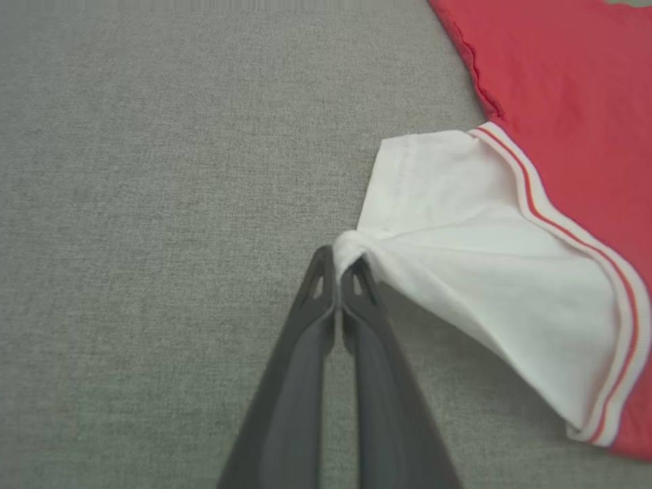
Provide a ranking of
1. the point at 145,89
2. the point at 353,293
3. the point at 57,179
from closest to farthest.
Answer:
the point at 353,293 → the point at 57,179 → the point at 145,89

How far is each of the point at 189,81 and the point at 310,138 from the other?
8.4cm

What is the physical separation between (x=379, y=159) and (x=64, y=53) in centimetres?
21.2

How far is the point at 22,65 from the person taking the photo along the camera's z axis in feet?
0.62

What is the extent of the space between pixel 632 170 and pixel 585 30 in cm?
16.2

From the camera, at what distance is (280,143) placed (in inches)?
6.74

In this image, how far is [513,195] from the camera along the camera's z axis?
6.18 inches

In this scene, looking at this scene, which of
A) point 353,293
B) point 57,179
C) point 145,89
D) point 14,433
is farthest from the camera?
point 145,89

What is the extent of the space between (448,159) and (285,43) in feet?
0.46

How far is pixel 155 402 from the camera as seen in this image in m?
0.12

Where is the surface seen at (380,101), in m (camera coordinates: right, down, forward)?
(0.032, -0.085, 0.193)

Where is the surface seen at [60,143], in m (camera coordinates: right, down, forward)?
(-0.135, -0.051, 0.161)

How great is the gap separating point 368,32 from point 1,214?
0.793 ft

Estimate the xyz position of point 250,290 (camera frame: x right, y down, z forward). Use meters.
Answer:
(-0.031, 0.019, 0.136)

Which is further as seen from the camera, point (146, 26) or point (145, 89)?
point (146, 26)

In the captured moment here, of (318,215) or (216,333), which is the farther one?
(318,215)

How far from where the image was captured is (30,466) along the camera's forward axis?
0.10 metres

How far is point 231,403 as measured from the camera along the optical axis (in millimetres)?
120

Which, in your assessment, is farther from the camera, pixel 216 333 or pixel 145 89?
pixel 145 89

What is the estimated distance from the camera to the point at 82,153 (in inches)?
6.24

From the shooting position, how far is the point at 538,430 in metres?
0.12

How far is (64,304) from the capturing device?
0.13 m

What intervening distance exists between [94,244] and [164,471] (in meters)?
0.09
